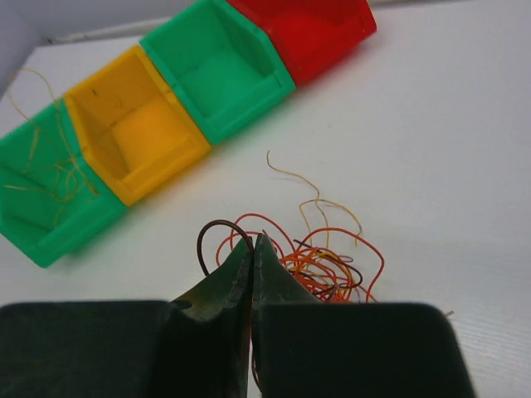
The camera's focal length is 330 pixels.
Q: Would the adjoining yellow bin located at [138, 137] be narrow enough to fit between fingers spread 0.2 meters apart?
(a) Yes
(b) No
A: a
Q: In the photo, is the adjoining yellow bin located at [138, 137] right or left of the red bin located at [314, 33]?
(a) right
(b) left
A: b
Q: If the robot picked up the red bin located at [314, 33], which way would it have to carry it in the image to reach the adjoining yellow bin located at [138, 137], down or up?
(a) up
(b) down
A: b
